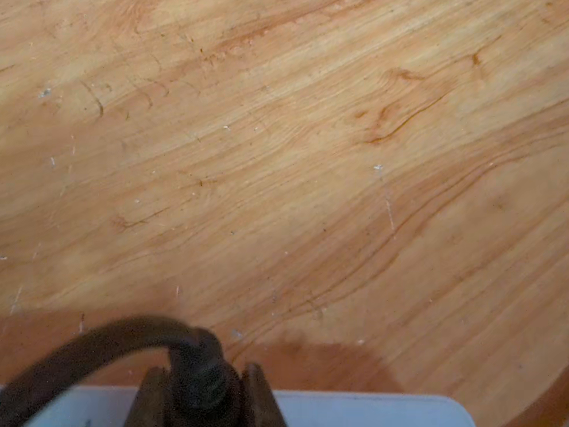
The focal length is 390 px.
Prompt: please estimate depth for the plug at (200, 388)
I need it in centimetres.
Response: I'd say 7.9 cm.

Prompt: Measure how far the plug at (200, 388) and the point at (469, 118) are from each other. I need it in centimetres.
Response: Estimated: 18.4 cm.

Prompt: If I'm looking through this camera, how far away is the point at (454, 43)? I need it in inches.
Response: Depth: 9.1 in.

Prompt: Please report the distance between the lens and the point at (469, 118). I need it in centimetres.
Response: I'd estimate 20.9 cm.

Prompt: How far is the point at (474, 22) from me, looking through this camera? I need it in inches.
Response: About 9.4 in from the camera.

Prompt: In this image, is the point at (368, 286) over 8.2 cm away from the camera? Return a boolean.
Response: true

